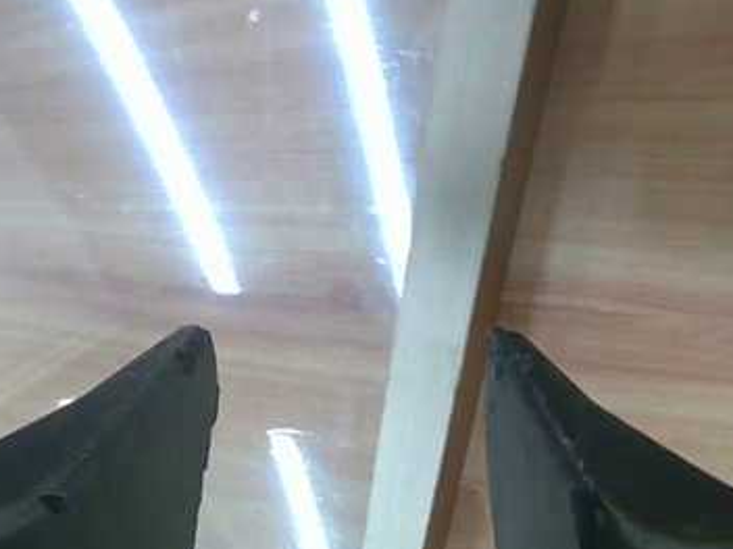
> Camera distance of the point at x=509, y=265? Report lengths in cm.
roughly 18.1 cm
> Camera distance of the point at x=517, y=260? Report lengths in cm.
roughly 18.0 cm
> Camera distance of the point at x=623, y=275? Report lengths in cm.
roughly 17.0 cm
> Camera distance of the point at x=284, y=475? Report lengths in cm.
roughly 24.3 cm
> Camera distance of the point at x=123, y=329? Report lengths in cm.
roughly 24.7 cm
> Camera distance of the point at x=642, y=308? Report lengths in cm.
roughly 17.1 cm
